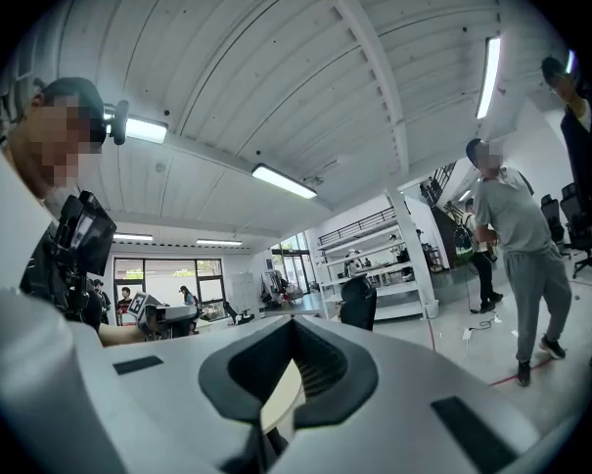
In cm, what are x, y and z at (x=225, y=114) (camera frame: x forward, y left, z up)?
(116.2, 69.6, 123.3)

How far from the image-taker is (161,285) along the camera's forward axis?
329.0 cm

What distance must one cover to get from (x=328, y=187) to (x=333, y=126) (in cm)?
135.9

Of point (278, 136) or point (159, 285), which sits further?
point (159, 285)

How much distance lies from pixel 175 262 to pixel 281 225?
3.52m

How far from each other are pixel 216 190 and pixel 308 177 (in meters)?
1.53

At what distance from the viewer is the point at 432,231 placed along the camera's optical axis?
11.360ft

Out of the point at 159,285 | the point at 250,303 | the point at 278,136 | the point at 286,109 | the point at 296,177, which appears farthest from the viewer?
the point at 250,303

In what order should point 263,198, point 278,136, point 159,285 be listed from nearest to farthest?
point 278,136, point 263,198, point 159,285

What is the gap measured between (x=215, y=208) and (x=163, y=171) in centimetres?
121.6

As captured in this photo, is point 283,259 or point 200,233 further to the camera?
point 283,259

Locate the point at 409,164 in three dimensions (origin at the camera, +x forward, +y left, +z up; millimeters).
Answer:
(2455, -2328, 1525)

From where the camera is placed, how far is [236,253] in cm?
533.5

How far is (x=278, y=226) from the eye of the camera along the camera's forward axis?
4.30 m

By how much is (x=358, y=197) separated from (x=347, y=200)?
27.2 centimetres

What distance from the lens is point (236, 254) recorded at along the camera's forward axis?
5.37m

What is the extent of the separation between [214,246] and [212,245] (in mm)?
150

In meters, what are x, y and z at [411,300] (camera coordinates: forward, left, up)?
(2.614, -2.551, -1.366)

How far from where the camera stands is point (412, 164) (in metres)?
2.44

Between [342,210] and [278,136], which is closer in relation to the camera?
[278,136]

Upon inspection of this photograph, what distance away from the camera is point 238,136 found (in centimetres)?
145.4

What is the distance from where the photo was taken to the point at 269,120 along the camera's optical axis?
137.2 cm

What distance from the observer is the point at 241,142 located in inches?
60.60
